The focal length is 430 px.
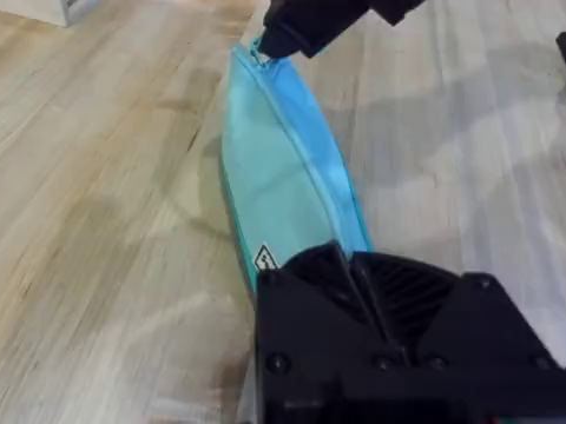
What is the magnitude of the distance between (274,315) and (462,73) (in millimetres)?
451

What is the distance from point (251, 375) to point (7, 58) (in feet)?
1.244

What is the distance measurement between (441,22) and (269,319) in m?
0.542

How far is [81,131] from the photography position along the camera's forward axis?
0.354 meters

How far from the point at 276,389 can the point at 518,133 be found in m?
0.420

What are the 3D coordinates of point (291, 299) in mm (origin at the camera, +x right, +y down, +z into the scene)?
(3, 26, 129)

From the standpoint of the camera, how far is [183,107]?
0.390 meters

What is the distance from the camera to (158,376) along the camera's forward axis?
245mm

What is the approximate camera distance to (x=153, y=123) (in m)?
0.372

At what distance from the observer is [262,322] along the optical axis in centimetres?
12.1

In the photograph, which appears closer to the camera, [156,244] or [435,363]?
[435,363]

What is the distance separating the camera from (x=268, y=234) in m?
0.240

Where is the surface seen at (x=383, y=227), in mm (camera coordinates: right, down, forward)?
(77, 12, 338)

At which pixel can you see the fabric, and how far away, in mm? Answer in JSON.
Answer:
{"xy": [282, 165], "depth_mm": 234}

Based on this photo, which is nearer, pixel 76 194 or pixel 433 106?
pixel 76 194

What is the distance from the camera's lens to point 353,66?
46.7 centimetres

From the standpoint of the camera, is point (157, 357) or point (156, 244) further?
point (156, 244)

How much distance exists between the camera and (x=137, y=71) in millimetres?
413
